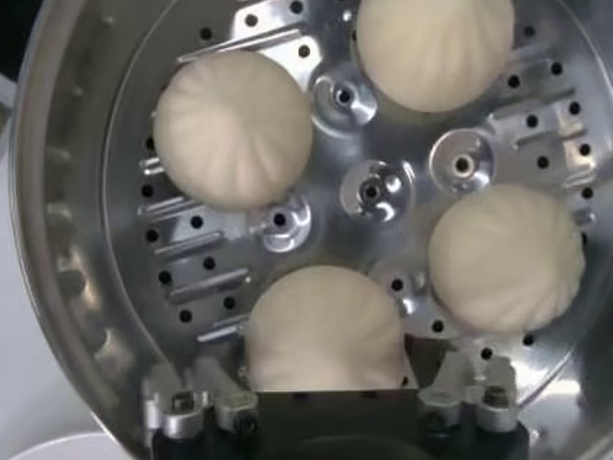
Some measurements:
Input: What is the depth value of the spot at pixel (72, 325)?
a) 2.9 inches
b) 7.2 inches
c) 4.5 inches
Output: b
Input: Give me the depth of the spot at pixel (41, 271).
a) 10.7 inches
b) 16.4 inches
c) 7.1 inches
d) 4.6 inches
Output: c
Input: Guess how far the spot at pixel (240, 35) is from the lens.
a) 55.7 inches
b) 31.4 inches
c) 17.7 inches
d) 10.0 inches
Output: d
Input: Give me the direct distance from the spot at pixel (41, 271) to the spot at pixel (312, 9).
a) 10.1 inches
b) 7.2 inches
Output: b
Input: So is the spot at pixel (313, 76) further from the camera than 5 inches, would you say?
a) Yes
b) No
Output: a
